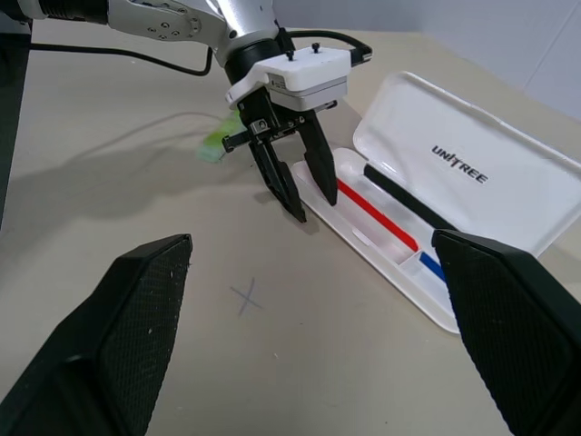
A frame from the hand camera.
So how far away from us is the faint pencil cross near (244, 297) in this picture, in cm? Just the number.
24.4
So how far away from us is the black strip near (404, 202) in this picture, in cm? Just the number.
33.7
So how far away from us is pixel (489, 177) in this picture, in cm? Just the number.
29.6
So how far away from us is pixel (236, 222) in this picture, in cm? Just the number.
29.6
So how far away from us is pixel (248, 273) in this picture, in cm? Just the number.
25.9
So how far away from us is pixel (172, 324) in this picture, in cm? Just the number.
8.7
